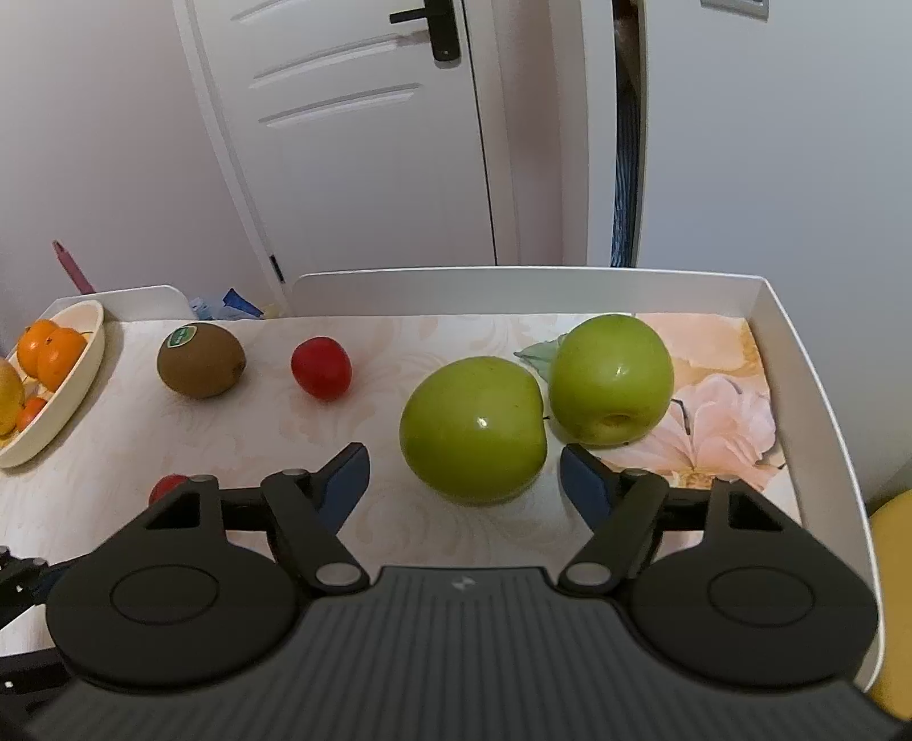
- Where should a robot be, right or left of the kiwi, to push it away from the side edge of the picture it's nearest?
- Left.
- If a spotlight crossed the photo starting at the left edge, would it light the kiwi after or before lighting the centre?
- Before.
